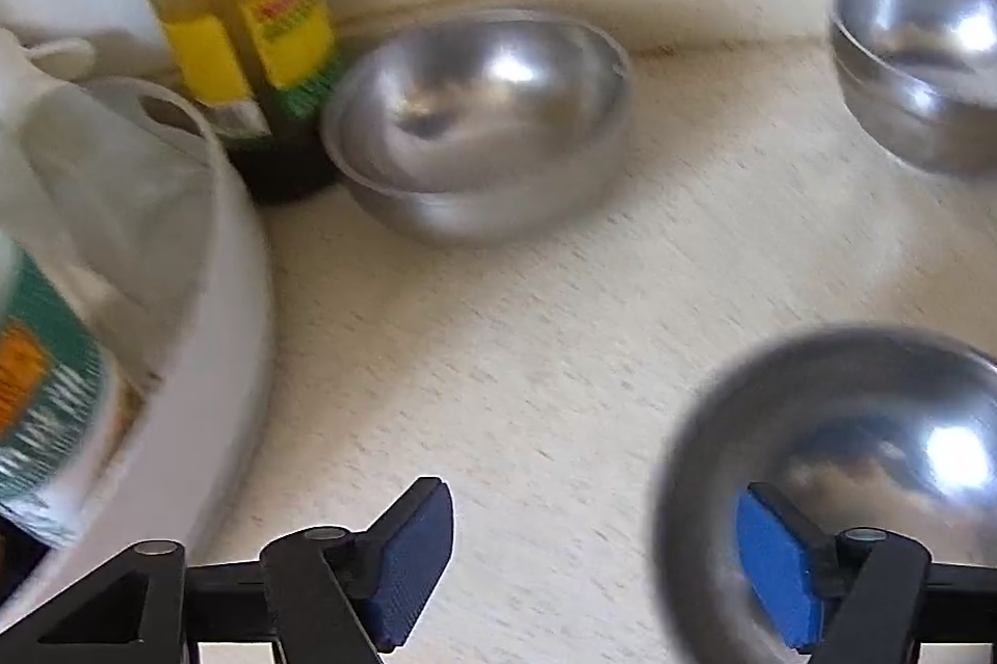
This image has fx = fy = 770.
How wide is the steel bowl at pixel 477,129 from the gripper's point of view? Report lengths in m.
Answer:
Around 0.113 m
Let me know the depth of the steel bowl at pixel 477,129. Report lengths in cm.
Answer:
Around 30.7 cm
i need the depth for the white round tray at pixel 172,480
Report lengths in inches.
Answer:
Around 8.2 in
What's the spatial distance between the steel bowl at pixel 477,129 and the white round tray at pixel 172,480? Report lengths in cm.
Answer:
Around 18.1 cm
